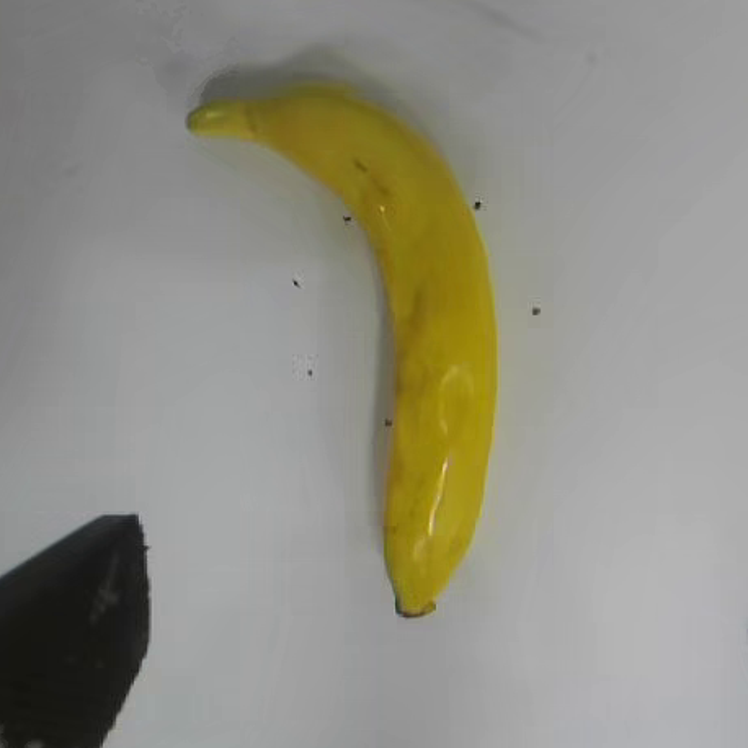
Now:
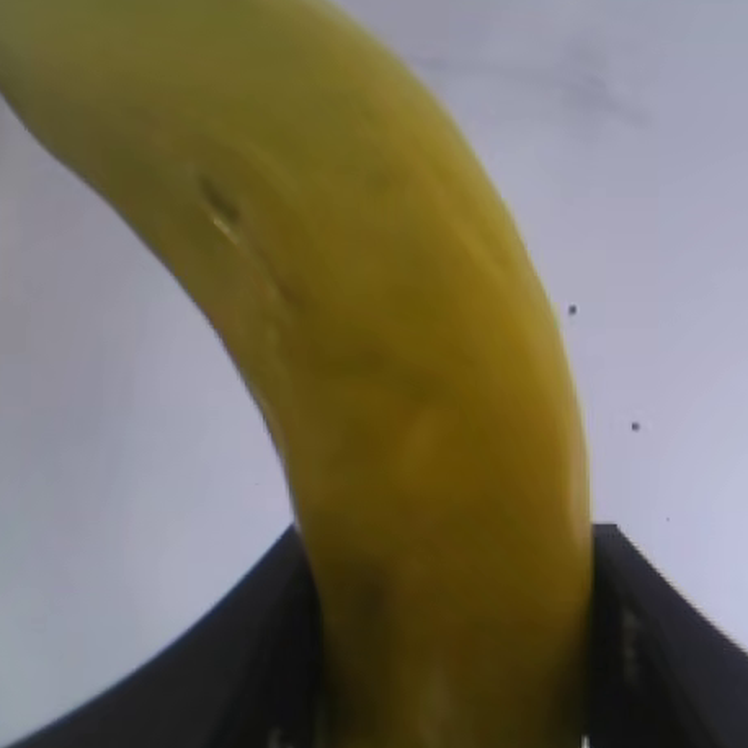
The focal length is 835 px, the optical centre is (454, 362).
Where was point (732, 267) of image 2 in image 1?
[610, 146]
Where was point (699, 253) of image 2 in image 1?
[581, 134]
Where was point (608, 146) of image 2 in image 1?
[496, 36]
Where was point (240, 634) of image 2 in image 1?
on the gripper
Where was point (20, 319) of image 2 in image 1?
out of view
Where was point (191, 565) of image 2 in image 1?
[90, 460]
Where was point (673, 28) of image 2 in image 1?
out of view
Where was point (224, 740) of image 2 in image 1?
on the gripper
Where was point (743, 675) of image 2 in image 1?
on the gripper
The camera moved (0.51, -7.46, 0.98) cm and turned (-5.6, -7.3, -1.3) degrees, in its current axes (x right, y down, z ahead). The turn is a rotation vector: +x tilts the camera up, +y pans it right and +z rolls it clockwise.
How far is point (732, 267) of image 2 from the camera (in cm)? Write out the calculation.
In image 1: (610, 146)
Lens distortion: small
Without the rotation = (610, 146) rotated by (5.6, 7.3, 1.3) degrees = (737, 52)
Disparity in y = 52 - 267 = -215 px
Pixels from centre = 52 - 362 = -310 px
Depth = (focal length * move down - pixels from centre * move ahead) / disparity = (835 * (-7.46) - (-310) * 0.98) / (-215) = (-6229.1 - (-303.8)) / (-215) = -5925.3 / (-215) = 27.6 cm
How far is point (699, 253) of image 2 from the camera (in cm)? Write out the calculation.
In image 1: (581, 134)
Lens distortion: small
Without the rotation = (581, 134) rotated by (5.6, 7.3, 1.3) degrees = (705, 40)
Disparity in y = 40 - 253 = -213 px
Pixels from centre = 40 - 362 = -322 px
Depth = (focal length * move down - pixels from centre * move ahead) / disparity = (835 * (-7.46) - (-322) * 0.98) / (-213) = (-6229.1 - (-315.56)) / (-213) = -5913.54 / (-213) = 27.8 cm
